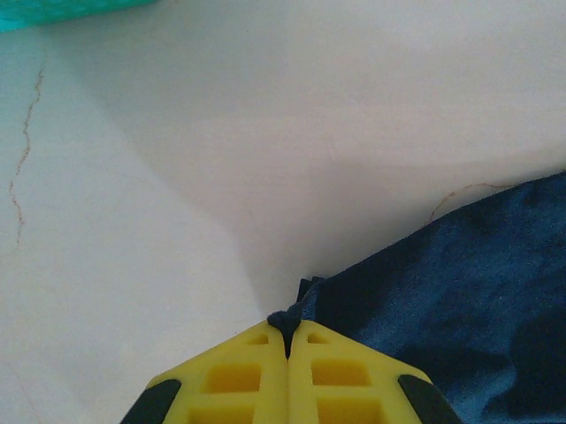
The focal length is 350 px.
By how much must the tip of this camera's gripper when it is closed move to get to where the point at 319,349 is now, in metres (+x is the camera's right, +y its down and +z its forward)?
(0.006, -0.005, -0.020)

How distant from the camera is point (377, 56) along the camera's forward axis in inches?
5.94

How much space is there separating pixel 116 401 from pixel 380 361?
180mm

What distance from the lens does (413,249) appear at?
5.99 inches

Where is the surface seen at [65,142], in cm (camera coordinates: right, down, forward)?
(-11.3, -3.6, 17.8)

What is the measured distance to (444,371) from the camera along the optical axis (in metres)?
0.15

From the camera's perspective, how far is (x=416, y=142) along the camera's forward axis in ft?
0.50

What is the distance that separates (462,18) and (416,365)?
0.15m

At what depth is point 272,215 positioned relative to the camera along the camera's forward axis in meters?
0.17

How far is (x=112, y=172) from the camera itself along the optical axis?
175mm

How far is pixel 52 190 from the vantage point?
0.596 feet

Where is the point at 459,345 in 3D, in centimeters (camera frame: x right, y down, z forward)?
(7.8, 6.0, 15.3)

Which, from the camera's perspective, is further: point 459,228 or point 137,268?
point 137,268

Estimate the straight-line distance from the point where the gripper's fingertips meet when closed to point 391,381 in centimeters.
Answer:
3.7

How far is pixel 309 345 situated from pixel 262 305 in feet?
0.32

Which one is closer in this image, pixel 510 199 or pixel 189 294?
pixel 510 199

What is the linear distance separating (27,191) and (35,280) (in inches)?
1.93

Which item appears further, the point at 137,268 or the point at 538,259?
the point at 137,268

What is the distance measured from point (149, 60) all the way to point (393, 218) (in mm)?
138

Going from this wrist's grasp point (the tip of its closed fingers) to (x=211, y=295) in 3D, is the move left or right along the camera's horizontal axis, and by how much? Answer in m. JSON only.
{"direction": "left", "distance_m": 0.037}

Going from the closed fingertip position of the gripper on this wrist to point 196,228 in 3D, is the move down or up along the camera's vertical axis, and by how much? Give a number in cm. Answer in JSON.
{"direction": "up", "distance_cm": 2.7}

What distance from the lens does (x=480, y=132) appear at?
14.8 centimetres

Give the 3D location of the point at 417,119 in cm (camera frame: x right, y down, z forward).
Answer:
(5.9, -4.0, 15.1)

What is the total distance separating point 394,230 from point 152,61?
140mm

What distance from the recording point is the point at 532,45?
14.1 centimetres
